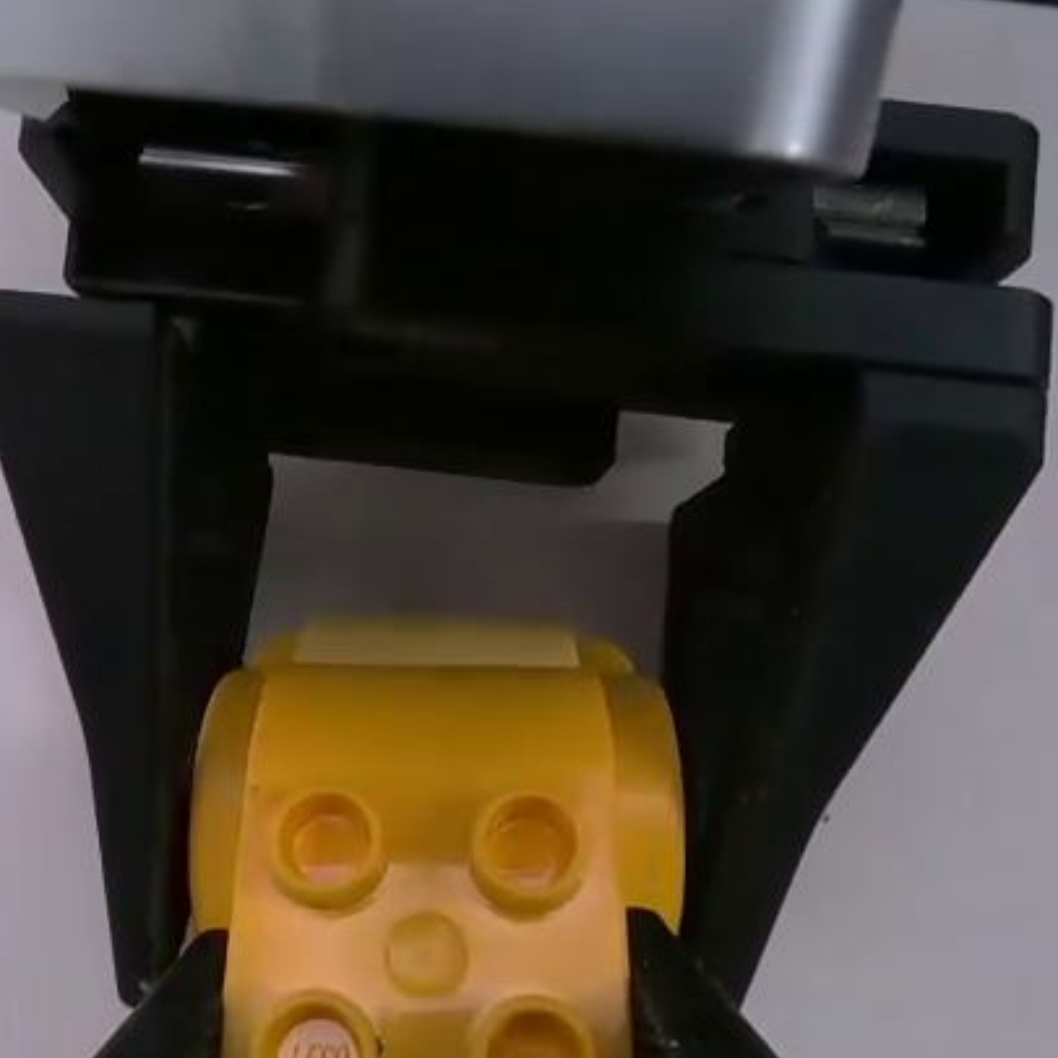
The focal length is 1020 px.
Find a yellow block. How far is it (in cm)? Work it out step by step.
Position in the image: (426, 843)
Edge pixels: (201, 925), (624, 925)
Size in pixels = 624 - 201 = 423 px
Real size ≈ 3.7 cm
Depth = focal length · real size / size in pixels = 1020 · 3.7 / 423 = 8.9 cm
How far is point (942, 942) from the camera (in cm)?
13.3
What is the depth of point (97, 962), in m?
0.133
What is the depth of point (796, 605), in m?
0.096
